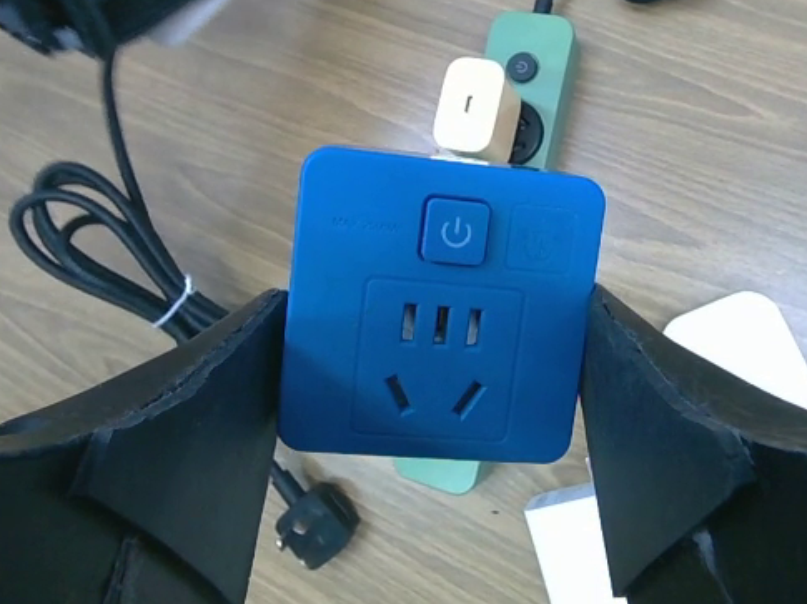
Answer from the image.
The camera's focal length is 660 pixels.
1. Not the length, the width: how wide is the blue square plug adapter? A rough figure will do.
About 58 millimeters
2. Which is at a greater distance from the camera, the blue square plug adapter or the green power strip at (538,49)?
The green power strip
